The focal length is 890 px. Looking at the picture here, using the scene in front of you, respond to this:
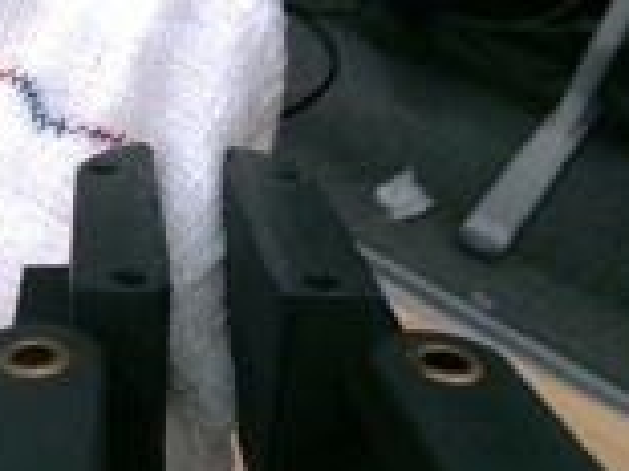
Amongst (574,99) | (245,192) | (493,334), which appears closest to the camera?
(245,192)

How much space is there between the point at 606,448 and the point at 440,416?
1.057ft

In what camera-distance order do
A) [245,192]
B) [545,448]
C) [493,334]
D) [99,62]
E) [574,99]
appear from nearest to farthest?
[545,448]
[245,192]
[99,62]
[493,334]
[574,99]

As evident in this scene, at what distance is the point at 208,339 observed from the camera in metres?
0.100

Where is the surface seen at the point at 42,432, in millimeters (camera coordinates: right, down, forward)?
(-19, 14, 59)

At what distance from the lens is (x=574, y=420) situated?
1.225ft

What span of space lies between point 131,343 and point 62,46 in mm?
83

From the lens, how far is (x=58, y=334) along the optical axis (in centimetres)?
7.0

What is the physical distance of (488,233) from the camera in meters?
1.381

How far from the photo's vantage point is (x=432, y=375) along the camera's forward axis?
0.074 meters

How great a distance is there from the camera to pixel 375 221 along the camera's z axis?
140.6cm

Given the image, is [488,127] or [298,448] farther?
[488,127]

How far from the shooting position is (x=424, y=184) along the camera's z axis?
1.500 metres

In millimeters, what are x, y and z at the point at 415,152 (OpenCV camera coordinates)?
(162, -142, 1558)

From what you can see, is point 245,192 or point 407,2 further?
point 407,2

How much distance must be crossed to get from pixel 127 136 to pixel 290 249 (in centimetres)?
5.4

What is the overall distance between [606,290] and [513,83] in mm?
534

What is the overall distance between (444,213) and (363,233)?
14.9cm

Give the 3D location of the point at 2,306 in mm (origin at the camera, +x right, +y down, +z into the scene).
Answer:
(-44, 10, 121)

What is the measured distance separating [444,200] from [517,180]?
117 mm

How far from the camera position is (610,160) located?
164.8 cm

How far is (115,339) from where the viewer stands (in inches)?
2.99

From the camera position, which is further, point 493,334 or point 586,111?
point 586,111
